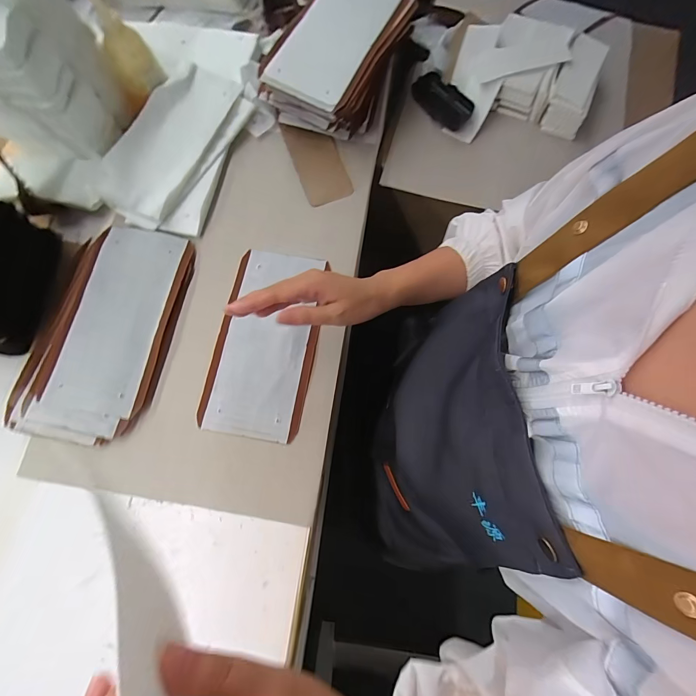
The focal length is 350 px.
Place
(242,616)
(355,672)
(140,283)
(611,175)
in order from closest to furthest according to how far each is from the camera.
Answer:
(611,175) < (242,616) < (140,283) < (355,672)

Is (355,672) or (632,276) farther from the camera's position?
(355,672)

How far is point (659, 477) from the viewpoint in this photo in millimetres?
179

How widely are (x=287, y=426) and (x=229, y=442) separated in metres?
0.07

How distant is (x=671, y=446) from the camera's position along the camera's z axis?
0.573 ft

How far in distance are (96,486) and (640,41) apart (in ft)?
3.86

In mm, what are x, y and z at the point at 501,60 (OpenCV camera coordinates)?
(248, -463, 558)

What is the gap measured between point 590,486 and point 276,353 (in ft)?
1.16

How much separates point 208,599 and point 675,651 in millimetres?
389

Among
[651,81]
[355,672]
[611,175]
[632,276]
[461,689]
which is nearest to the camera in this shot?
[632,276]

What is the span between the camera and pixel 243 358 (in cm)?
45.7

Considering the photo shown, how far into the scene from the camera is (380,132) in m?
0.56

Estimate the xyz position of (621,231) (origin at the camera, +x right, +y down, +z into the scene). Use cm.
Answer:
(17.8, -7.6, 22.5)

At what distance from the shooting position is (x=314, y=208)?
514mm

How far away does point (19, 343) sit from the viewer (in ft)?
1.45

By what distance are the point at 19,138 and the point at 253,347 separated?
1.444 ft

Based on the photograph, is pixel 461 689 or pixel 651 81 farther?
pixel 651 81

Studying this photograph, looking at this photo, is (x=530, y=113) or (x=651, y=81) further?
(x=651, y=81)

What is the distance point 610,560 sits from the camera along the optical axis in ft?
0.65

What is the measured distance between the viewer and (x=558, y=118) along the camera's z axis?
1.837ft

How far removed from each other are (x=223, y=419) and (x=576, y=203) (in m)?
0.42

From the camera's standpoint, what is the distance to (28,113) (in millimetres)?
434

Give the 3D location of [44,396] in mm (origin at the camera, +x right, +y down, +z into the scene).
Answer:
(-365, 59, 417)
